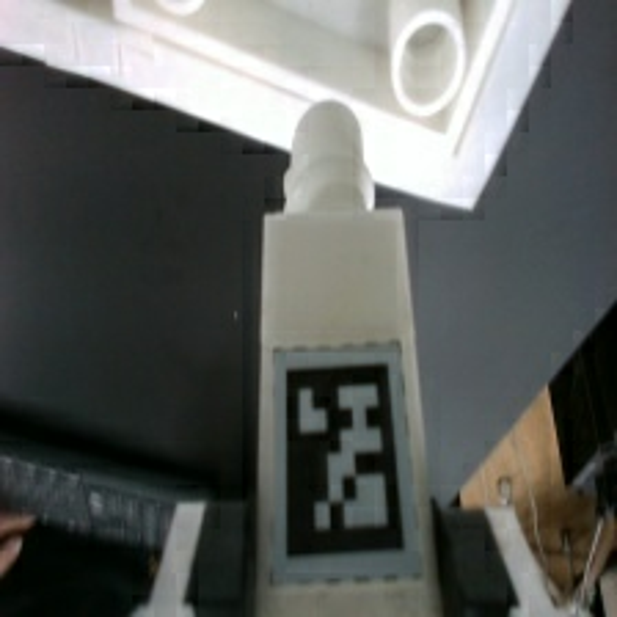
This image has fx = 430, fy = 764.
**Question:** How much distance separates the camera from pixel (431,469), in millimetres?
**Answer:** 430mm.

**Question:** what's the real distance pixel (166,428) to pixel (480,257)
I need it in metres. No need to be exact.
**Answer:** 0.29m.

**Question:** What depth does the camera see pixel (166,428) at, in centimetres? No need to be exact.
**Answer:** 41cm.

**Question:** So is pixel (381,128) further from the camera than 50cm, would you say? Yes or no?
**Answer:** No.

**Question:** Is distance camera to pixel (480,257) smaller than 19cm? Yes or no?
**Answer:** No.

